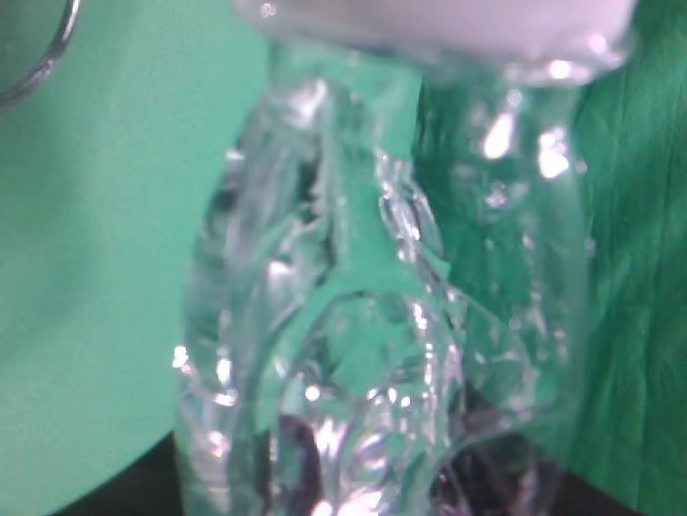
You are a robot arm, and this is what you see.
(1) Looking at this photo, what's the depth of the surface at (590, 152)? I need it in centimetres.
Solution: The surface at (590, 152) appears at a camera distance of 38.9 cm.
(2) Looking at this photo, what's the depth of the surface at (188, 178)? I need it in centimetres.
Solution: The surface at (188, 178) appears at a camera distance of 22.7 cm.
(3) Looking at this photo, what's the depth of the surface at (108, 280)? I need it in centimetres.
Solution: The surface at (108, 280) appears at a camera distance of 19.6 cm.
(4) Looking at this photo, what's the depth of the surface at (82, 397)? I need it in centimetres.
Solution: The surface at (82, 397) appears at a camera distance of 19.0 cm.
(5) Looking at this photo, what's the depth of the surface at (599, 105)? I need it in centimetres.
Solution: The surface at (599, 105) appears at a camera distance of 39.0 cm.
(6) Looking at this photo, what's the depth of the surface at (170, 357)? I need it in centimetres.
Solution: The surface at (170, 357) appears at a camera distance of 22.3 cm.
